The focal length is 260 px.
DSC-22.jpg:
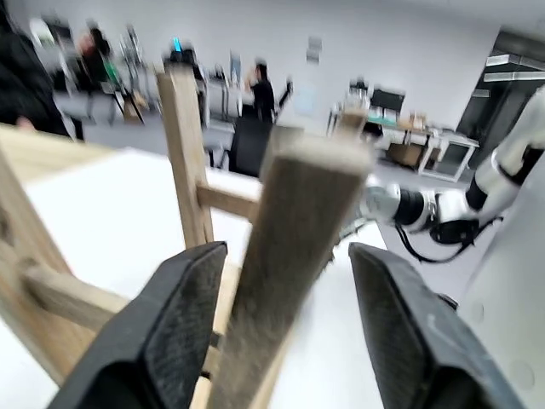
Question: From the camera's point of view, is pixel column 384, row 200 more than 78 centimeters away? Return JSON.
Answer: {"result": false}

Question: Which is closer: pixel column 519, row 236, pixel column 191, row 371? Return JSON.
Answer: {"result": "pixel column 191, row 371"}

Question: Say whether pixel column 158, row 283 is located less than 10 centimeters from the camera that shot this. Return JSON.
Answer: {"result": true}

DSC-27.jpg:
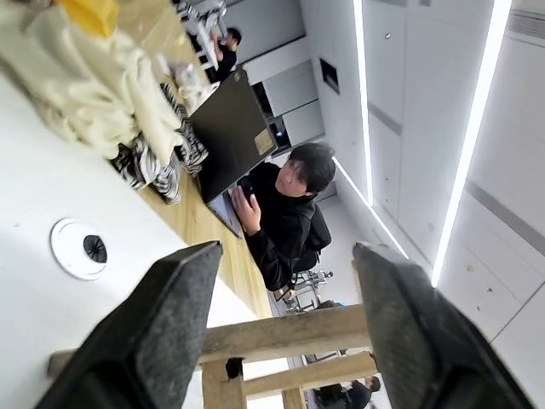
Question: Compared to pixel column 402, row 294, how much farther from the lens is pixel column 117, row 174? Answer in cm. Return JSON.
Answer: {"result_cm": 28.2}

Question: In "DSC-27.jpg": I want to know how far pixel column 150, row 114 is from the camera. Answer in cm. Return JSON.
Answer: {"result_cm": 33.6}

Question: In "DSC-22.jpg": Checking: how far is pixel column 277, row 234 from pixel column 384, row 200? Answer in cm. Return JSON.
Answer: {"result_cm": 34.3}

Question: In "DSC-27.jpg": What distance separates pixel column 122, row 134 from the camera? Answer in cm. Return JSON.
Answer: {"result_cm": 32.5}

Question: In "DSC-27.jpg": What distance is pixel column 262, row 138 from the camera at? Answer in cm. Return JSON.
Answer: {"result_cm": 56.0}

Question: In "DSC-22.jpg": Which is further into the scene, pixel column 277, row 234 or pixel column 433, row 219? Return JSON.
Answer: {"result": "pixel column 433, row 219"}

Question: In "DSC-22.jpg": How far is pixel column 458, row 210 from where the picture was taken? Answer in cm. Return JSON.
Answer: {"result_cm": 36.8}

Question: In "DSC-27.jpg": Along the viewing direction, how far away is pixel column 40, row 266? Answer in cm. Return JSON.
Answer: {"result_cm": 20.0}

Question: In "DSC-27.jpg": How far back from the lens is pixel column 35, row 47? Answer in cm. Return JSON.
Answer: {"result_cm": 22.4}

